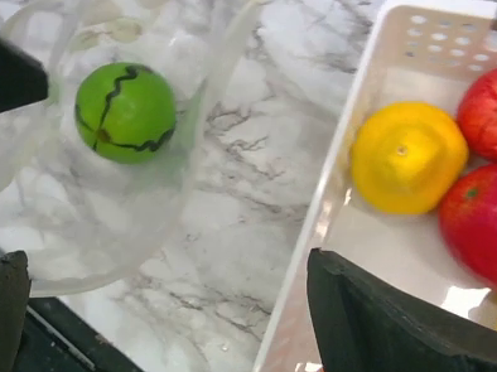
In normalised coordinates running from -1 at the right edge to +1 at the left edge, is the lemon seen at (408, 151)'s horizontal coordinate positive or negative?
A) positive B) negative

B) negative

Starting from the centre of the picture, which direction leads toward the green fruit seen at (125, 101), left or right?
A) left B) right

A) left

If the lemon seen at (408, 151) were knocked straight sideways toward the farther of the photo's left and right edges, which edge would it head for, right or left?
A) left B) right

A) left

